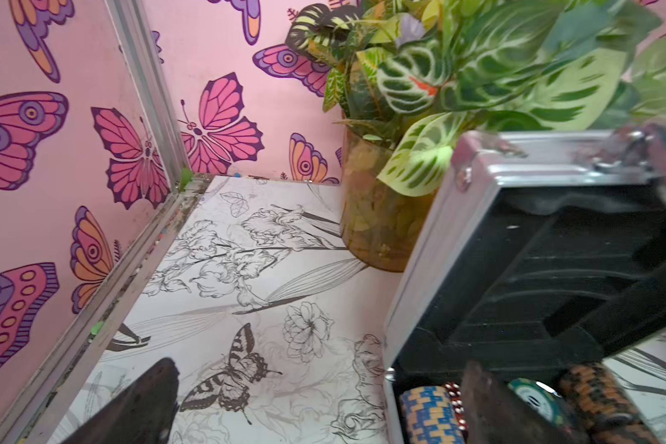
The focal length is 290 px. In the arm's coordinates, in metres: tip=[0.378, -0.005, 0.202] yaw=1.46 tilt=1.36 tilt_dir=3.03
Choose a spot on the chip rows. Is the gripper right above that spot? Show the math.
Chip rows: pixel (432, 422)
Going straight down, the gripper lands: below the picture
Offset right in the picture ≈ 0.087 m
Offset up in the picture ≈ 0.031 m
Picture right, in the arm's axes = (cos(yaw), sin(yaw)) = (cos(1.46), sin(1.46)) = (0.111, 0.994)
Picture up, in the arm's axes = (-sin(yaw), cos(yaw)) = (-0.994, 0.111)
Move = offset right × picture right + offset up × picture up = 0.087 × (0.111, 0.994) + 0.031 × (-0.994, 0.111) = (-0.021, 0.090) m
Target = tip + move = (0.378, -0.005) + (-0.021, 0.090) = (0.357, 0.085) m
Distance to move = √((-0.021)² + 0.090²) = 0.092 m
Lined up (within 0.02 m)? 0.092 ≥ 0.02, so no
